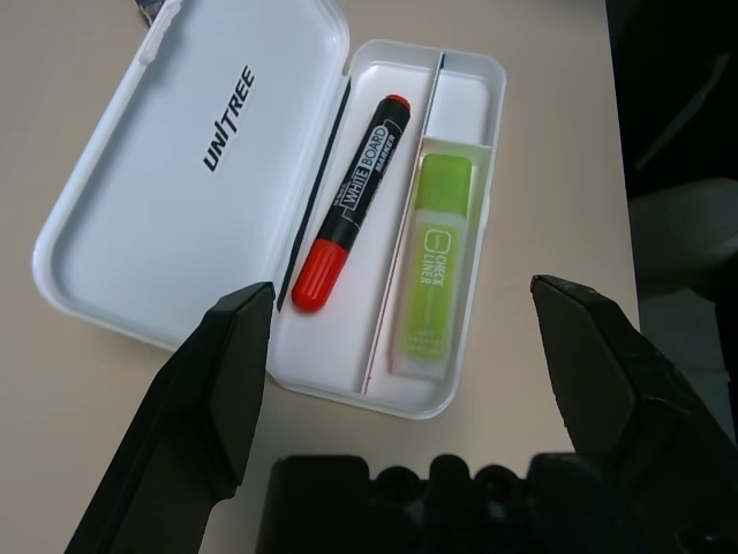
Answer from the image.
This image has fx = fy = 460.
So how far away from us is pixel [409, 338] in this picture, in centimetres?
20.2
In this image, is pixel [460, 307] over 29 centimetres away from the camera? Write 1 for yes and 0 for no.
0
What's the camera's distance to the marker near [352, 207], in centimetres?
21.3
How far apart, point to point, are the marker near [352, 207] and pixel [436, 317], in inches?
2.5
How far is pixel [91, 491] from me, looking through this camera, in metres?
0.177
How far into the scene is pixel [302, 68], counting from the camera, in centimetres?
22.7
